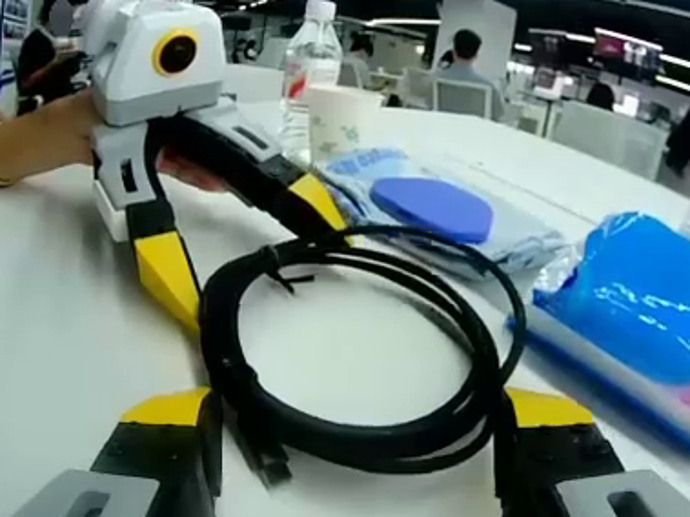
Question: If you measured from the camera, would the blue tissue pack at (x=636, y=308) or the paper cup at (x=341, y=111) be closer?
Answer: It's the blue tissue pack.

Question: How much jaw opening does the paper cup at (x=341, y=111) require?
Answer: 5.9 cm, roughly.

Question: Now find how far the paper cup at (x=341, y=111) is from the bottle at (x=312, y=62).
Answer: ~8.3 cm

